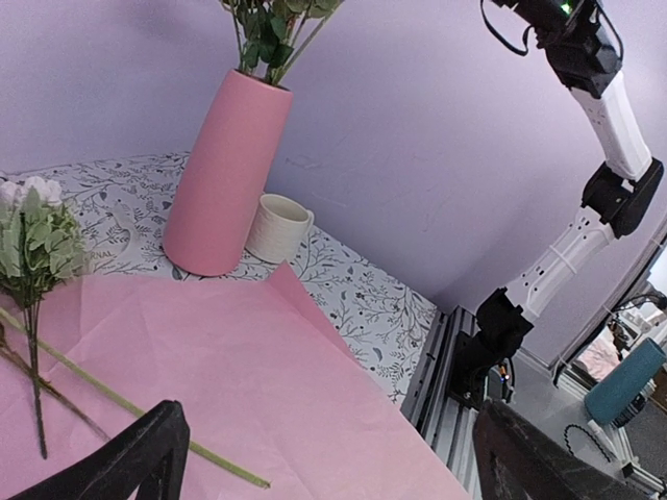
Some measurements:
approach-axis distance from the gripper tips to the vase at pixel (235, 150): 34 cm
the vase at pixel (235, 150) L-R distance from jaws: left by 11 cm
